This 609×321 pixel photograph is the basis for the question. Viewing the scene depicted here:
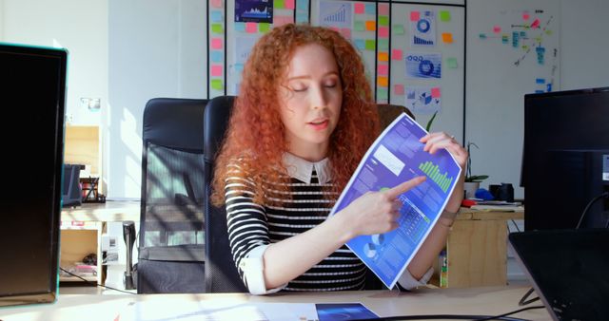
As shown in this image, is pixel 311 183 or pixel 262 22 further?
pixel 262 22

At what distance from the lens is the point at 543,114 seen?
1129 mm

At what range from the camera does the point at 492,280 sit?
2.47 metres

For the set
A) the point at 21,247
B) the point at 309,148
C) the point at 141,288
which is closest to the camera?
the point at 21,247

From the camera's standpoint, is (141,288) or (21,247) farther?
(141,288)

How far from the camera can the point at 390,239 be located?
105 centimetres

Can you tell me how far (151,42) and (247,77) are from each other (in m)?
2.74

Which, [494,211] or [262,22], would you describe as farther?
[262,22]

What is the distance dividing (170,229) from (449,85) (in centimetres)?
248

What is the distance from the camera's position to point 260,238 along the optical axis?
3.68 feet

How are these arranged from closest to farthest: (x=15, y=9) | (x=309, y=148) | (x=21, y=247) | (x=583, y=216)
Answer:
(x=21, y=247) < (x=583, y=216) < (x=309, y=148) < (x=15, y=9)

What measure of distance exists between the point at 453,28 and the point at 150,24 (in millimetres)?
2072

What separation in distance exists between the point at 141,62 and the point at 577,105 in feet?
10.6

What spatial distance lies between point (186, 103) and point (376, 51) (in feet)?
6.88

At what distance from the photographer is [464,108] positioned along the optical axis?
4211 mm

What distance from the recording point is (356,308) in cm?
96

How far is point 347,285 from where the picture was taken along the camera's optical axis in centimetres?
128

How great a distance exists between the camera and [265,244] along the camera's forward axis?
1.12 metres

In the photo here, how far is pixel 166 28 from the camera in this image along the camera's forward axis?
3.89m

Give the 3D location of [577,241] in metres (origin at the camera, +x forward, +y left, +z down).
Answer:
(0.86, -0.39, 0.12)

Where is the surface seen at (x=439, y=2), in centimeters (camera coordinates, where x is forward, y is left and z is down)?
(418, -94, -111)

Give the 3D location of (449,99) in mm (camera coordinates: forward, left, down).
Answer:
(4188, -1018, -431)

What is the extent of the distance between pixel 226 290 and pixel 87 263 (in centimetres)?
197
